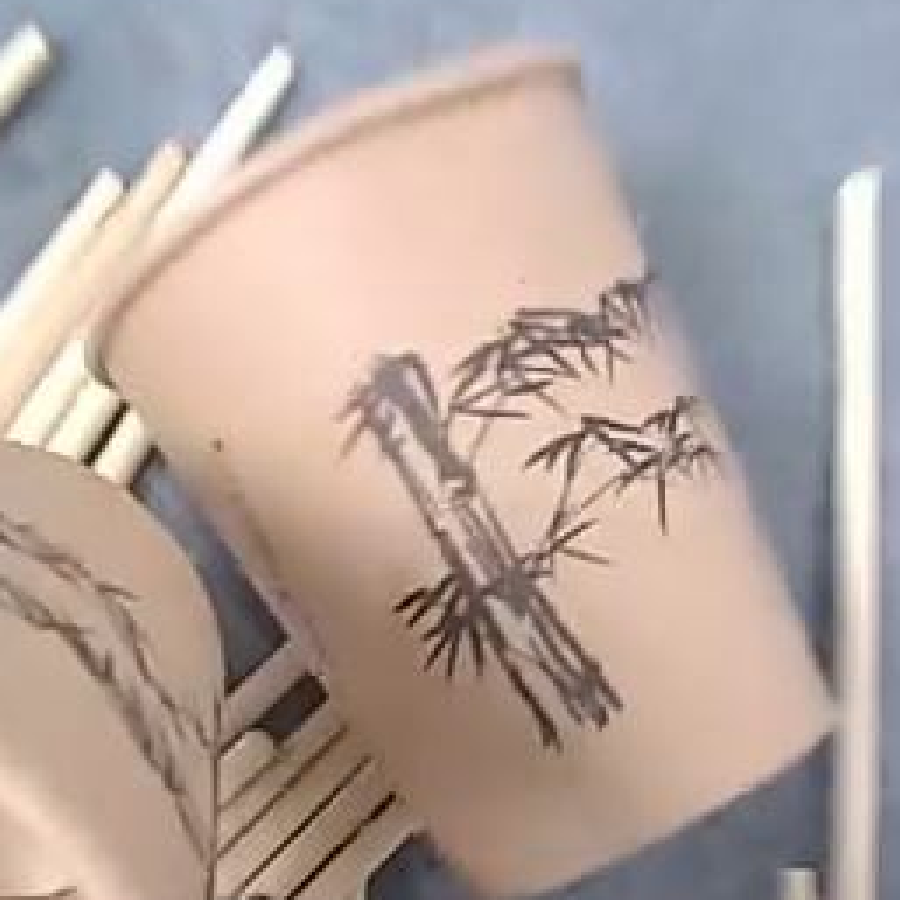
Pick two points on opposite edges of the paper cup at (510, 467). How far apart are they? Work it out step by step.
Actual span ≈ 5.8 cm
Edge pixels: (263, 591), (695, 375)
Apparent span = sqrt((695 - 263)^2 + (591 - 375)^2) = 483 px
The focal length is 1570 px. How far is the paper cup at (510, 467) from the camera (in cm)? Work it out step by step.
Distance = focal length * actual span / apparent span = 1570 * 5.8 / 483 = 18.9 cm
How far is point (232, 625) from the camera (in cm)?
25.1
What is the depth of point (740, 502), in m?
0.193
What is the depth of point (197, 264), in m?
0.181
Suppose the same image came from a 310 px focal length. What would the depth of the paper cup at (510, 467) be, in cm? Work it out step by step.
Distance = focal length * actual span / apparent span = 310 * 5.8 / 483 = 3.7 cm
